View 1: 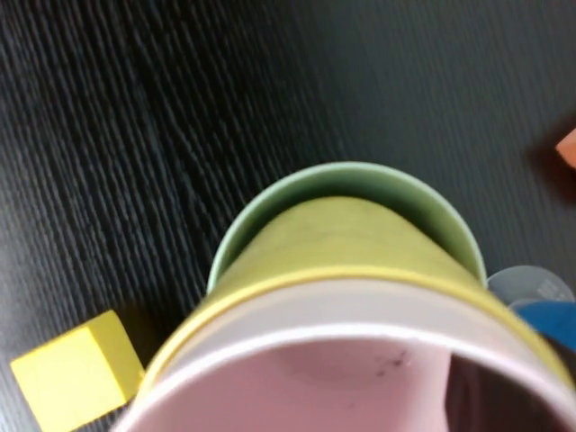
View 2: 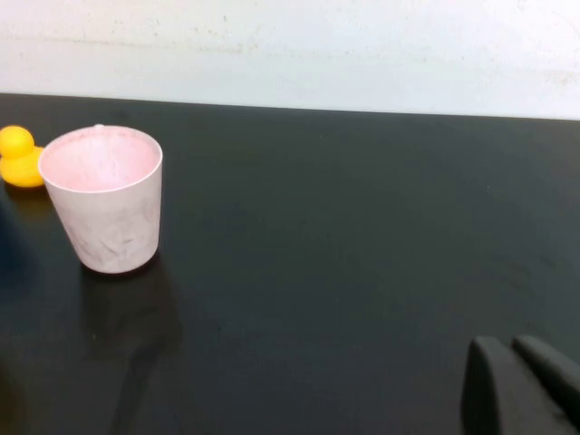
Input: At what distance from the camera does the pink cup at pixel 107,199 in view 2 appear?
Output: 37.0 cm
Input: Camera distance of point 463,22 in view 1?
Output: 27.7 cm
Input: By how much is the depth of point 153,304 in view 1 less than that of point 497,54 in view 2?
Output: 36.2 cm
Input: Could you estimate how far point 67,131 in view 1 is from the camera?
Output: 27.7 cm
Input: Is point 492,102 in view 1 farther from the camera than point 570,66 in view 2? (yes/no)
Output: no
